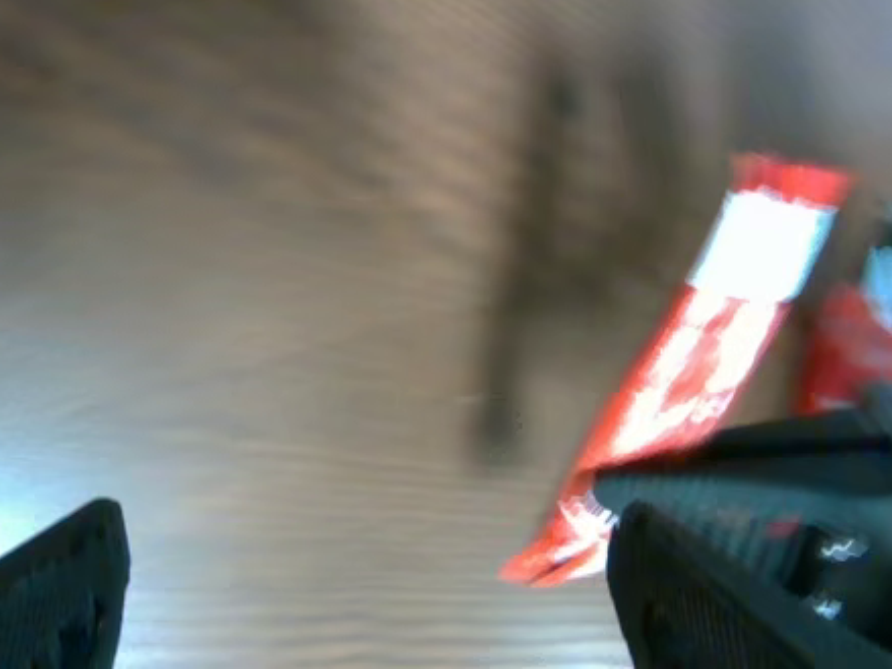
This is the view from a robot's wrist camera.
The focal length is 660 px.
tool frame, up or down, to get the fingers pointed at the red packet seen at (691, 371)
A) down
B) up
A
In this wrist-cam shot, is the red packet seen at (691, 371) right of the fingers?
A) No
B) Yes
B
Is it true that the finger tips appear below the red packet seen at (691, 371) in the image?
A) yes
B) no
A
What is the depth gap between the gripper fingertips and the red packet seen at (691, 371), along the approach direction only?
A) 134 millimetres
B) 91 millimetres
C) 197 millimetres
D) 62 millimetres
B
